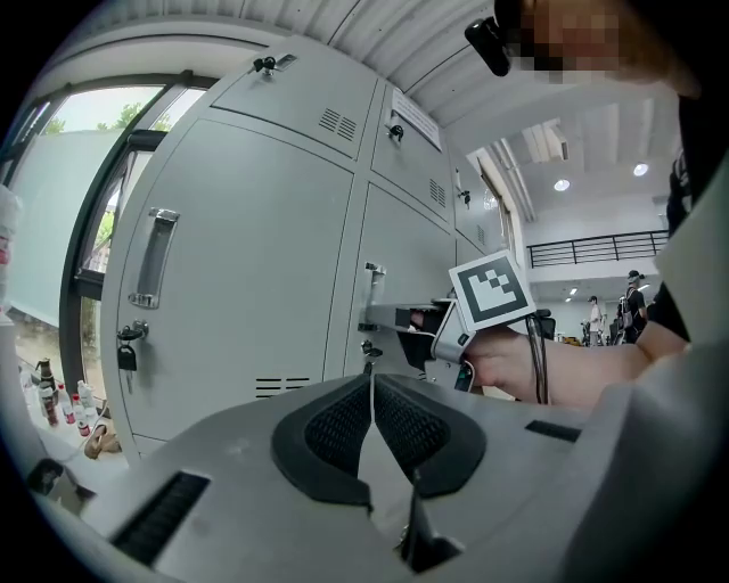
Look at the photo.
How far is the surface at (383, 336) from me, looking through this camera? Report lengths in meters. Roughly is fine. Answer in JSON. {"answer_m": 0.27}
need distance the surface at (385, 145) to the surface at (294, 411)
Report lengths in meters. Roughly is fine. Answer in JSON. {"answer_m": 0.44}
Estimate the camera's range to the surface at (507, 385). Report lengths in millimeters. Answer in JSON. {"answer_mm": 146}
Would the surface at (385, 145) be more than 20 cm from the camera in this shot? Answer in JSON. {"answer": true}
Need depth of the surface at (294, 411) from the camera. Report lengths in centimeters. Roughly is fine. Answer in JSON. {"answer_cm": 6}
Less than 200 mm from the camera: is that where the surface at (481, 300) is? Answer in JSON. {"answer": true}
